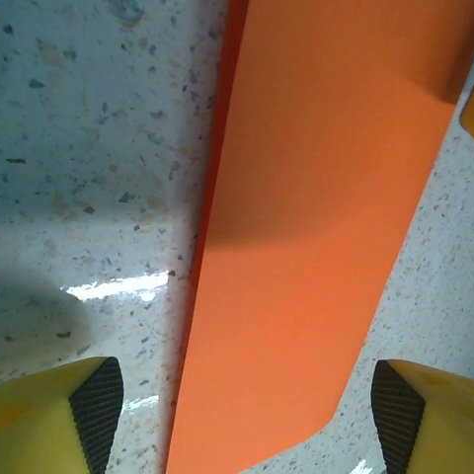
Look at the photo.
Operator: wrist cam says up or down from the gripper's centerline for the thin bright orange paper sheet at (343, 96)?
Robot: Go up.
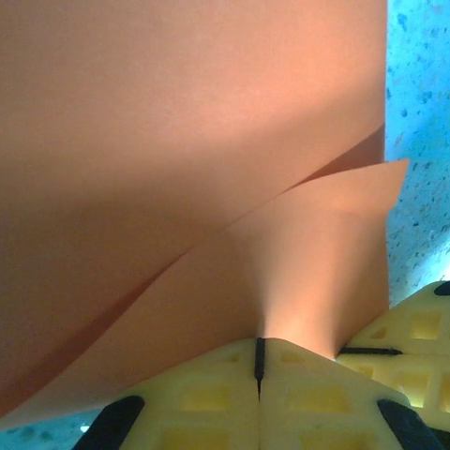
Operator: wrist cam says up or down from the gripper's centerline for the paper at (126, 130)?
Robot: Go up.
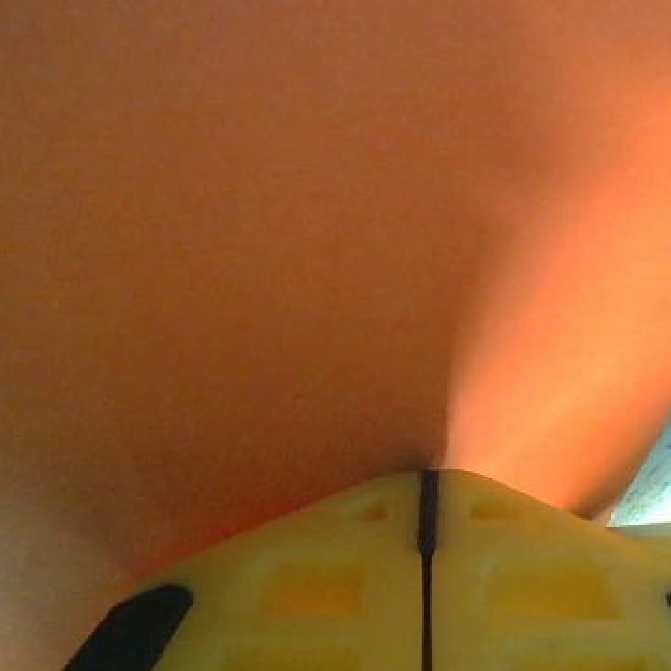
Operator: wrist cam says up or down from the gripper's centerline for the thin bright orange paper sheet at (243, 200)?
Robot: Go up.
